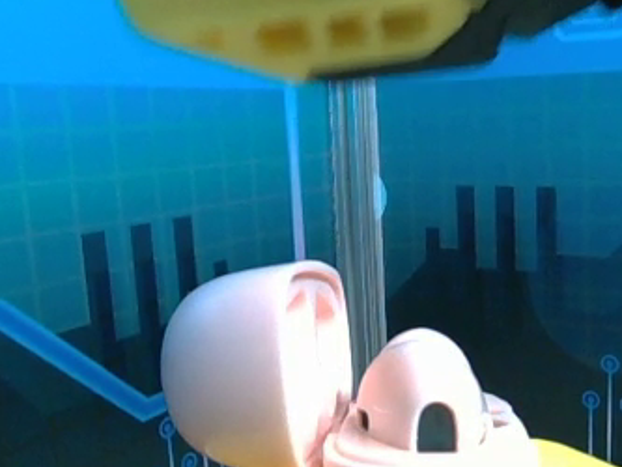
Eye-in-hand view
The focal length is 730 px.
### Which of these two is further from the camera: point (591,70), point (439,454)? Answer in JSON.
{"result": "point (591,70)"}

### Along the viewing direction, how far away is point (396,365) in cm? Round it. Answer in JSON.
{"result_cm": 7}

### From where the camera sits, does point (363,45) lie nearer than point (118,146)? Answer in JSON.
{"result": true}

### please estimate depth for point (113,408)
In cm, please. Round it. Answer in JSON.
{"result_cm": 58}

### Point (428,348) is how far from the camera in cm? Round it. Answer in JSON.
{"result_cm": 7}

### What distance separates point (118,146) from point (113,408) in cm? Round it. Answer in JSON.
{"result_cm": 20}

